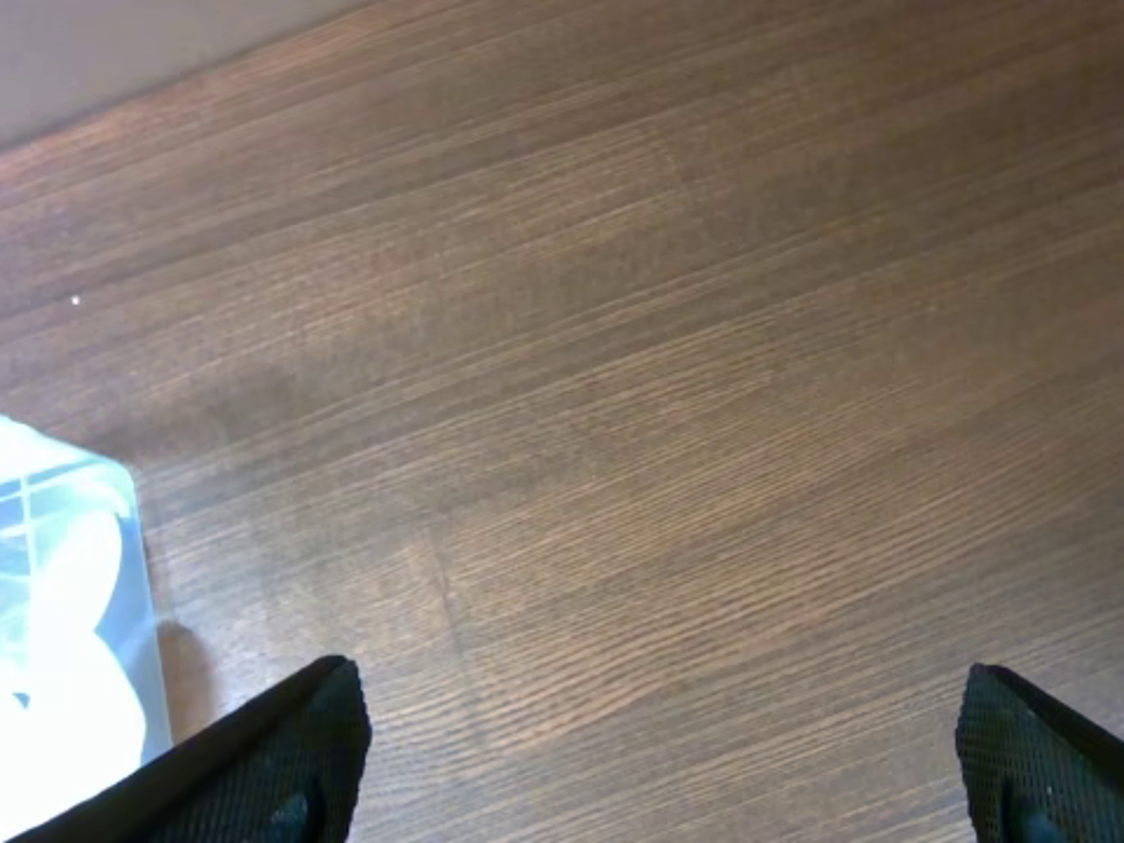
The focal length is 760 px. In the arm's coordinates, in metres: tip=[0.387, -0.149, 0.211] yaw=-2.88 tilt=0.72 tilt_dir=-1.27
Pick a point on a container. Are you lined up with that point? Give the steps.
Container: at (40, 668)
Spot straight below the gripper: (679, 661)
Offset right in the picture: about -0.265 m
Offset up in the picture: about -0.005 m
Picture right, in the arm's axes = (cos(yaw), sin(yaw)) = (cos(-2.88), sin(-2.88)) = (-0.966, -0.259)
Picture up, in the arm's axes = (-sin(yaw), cos(yaw)) = (0.259, -0.966)
Move = offset right * picture right + offset up * picture up = -0.265 * (-0.966, -0.259) + (-0.005) * (0.259, -0.966) = (0.255, 0.073) m
Target = tip + move = (0.387, -0.149) + (0.255, 0.073) = (0.642, -0.076) m
Distance to move = sqrt(0.255^2 + 0.073^2) = 0.265 m
Lined up (within 0.02 m)? 0.265 >= 0.02, so no
